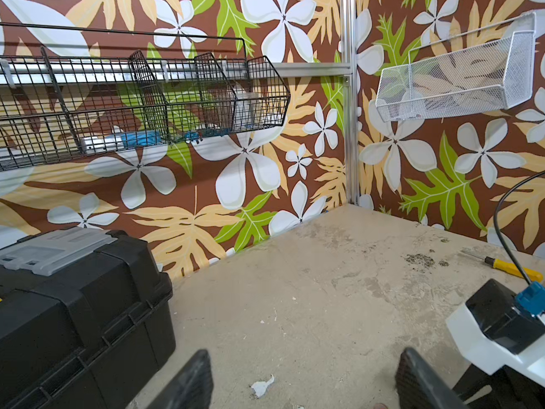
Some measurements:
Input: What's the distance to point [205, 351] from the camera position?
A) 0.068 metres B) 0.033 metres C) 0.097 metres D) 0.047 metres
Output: C
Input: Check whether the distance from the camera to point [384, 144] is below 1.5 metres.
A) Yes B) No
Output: A
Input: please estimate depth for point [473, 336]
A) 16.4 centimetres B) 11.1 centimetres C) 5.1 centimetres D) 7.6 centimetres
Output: A
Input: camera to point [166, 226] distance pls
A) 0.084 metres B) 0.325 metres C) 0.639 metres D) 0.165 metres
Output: C
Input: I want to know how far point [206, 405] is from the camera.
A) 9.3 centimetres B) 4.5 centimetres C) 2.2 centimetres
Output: A
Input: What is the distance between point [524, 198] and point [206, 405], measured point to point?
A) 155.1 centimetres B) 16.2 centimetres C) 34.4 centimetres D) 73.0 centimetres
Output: D
